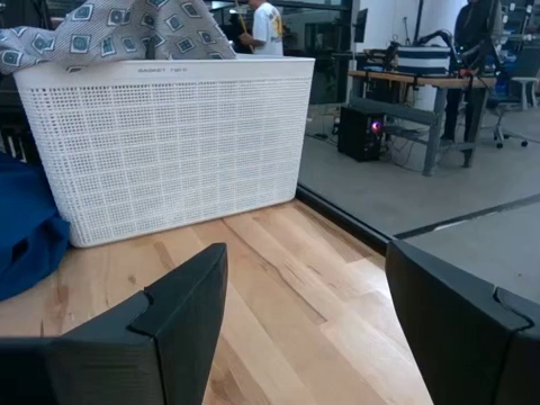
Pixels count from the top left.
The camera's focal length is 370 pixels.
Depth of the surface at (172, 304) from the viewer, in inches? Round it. 3 inches
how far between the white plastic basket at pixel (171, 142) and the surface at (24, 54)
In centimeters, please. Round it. 17 centimeters
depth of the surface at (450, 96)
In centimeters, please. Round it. 338 centimeters
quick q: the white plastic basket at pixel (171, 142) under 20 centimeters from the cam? no
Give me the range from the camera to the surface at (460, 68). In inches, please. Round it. 124 inches
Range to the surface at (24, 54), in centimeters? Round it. 35 centimeters
